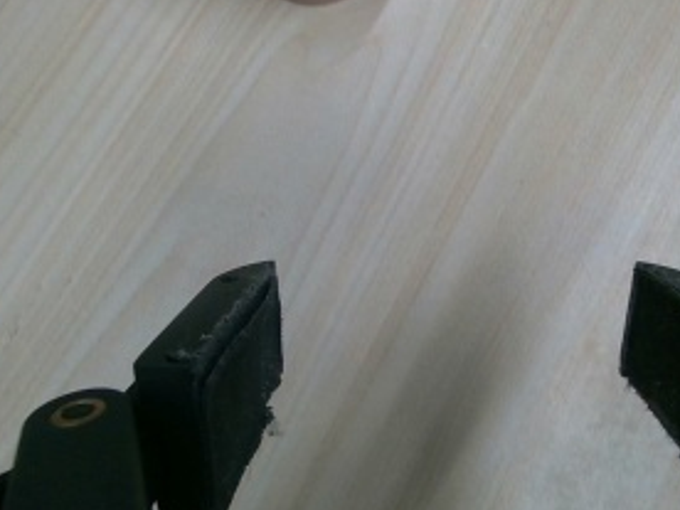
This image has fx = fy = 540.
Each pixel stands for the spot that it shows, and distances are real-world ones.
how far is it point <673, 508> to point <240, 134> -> around 162 millimetres
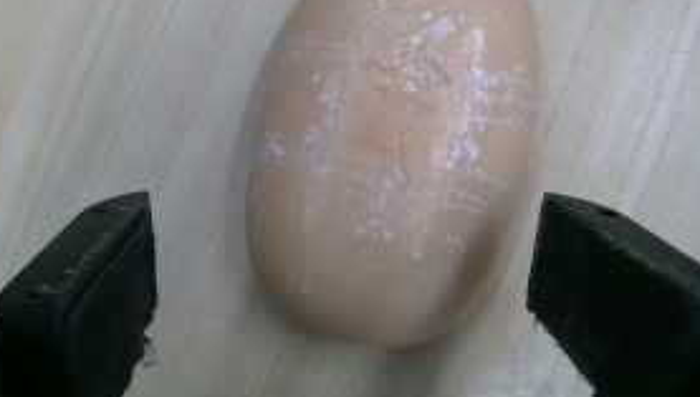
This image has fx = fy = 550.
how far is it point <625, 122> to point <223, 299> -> around 107 millimetres
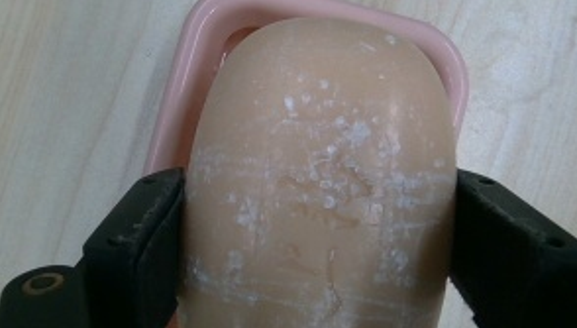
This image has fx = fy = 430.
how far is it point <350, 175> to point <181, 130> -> around 69 millimetres
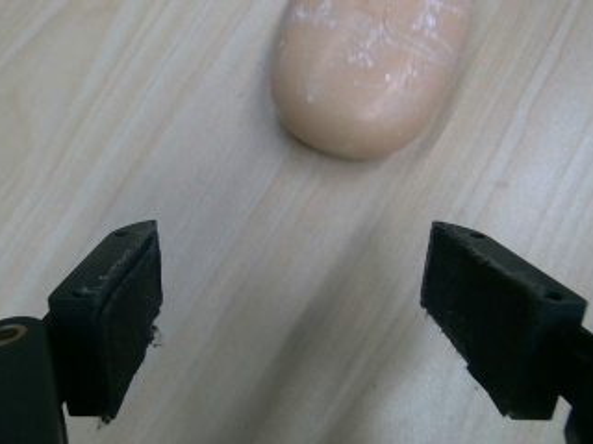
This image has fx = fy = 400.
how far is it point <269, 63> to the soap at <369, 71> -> around 46 millimetres
